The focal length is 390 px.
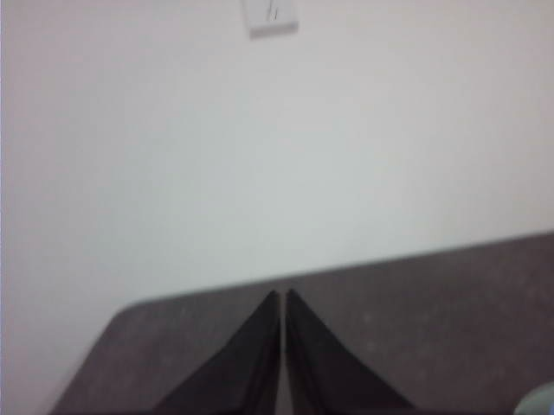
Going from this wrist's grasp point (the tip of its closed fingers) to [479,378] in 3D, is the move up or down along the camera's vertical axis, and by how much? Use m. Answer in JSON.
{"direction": "down", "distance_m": 0.169}

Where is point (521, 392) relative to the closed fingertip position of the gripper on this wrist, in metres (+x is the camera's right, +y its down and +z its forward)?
(0.258, 0.172, 0.305)

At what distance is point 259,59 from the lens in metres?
0.686

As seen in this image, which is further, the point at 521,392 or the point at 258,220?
the point at 258,220

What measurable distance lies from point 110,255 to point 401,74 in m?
0.629

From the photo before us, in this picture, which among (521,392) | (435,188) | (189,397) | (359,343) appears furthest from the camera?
(435,188)

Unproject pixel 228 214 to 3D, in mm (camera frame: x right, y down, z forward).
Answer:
(-104, 13, 739)

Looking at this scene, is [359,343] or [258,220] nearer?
[359,343]

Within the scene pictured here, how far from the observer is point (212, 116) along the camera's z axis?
701 millimetres

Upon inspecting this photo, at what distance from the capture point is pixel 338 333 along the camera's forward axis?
583mm

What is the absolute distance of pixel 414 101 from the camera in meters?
0.724

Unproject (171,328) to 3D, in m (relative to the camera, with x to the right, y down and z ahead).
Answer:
(-0.188, 0.202, 0.663)

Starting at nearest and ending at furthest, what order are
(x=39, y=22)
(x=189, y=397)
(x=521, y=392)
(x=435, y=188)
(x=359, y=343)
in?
(x=189, y=397)
(x=521, y=392)
(x=359, y=343)
(x=39, y=22)
(x=435, y=188)

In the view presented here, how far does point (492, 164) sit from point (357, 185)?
0.268m

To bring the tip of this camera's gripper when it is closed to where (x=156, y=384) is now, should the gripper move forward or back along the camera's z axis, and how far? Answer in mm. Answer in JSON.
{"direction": "forward", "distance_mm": 409}

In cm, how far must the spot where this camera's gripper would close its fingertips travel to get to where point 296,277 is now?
66.5

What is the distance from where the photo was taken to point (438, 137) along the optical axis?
741 millimetres

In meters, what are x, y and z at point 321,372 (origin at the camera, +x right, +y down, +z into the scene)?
(0.007, 0.032, 0.077)

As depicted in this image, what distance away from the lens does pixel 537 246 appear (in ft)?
2.511

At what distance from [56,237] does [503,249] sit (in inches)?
33.42

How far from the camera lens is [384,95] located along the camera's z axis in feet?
2.354

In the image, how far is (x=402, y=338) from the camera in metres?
0.551

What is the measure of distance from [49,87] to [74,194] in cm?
18.6

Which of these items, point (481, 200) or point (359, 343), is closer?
point (359, 343)

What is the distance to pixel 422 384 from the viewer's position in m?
0.462

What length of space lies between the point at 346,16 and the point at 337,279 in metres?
0.472

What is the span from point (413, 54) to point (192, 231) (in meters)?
0.515
